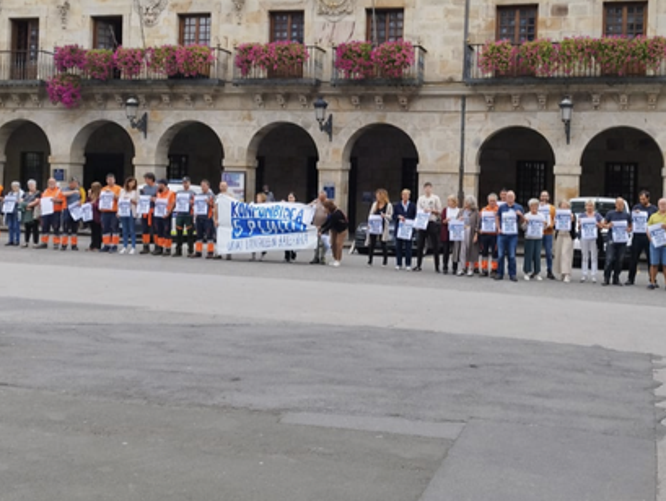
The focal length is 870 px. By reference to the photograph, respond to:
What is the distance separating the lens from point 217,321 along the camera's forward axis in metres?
10.3

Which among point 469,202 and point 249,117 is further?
point 249,117

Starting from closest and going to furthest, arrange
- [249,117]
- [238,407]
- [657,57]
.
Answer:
1. [238,407]
2. [657,57]
3. [249,117]

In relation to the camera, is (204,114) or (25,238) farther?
(204,114)

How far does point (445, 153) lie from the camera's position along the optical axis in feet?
81.5

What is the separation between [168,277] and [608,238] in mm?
8718

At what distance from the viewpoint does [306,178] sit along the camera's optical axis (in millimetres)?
30202

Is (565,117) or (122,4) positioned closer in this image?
(565,117)

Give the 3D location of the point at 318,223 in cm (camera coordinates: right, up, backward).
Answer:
(-32, 60, -1951)

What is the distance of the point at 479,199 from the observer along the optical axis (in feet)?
90.0

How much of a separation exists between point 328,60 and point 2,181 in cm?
1308

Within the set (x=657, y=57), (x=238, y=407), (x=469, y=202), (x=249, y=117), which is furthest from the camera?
(x=249, y=117)

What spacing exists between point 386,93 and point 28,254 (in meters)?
10.8

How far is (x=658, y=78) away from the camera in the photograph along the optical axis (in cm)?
2205

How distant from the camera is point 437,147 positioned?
24.9 metres

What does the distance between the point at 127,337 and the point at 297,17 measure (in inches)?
760

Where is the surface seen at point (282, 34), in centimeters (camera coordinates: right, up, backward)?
(-155, 662, -2661)

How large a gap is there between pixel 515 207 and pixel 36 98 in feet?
59.6

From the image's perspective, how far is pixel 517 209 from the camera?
17.2 m

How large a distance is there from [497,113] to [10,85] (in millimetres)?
15723

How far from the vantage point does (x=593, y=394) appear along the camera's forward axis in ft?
22.0

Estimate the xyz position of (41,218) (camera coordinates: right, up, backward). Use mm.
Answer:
(-6852, 780, -21350)

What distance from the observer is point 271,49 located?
84.1ft
